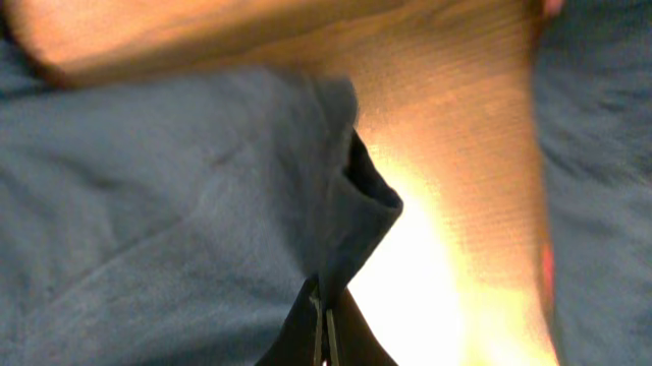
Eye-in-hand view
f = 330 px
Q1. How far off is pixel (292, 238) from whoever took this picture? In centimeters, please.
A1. I'd say 22.9 cm.

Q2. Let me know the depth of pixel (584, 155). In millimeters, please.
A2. Roughly 167 mm.

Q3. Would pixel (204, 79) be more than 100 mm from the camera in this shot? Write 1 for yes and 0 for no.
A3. 1

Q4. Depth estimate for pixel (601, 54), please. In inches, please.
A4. Around 6.0 in.

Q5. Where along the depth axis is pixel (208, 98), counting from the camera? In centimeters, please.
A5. I'd say 22.0 cm.

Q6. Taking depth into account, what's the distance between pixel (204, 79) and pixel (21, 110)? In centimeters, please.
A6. Around 16.4 cm.

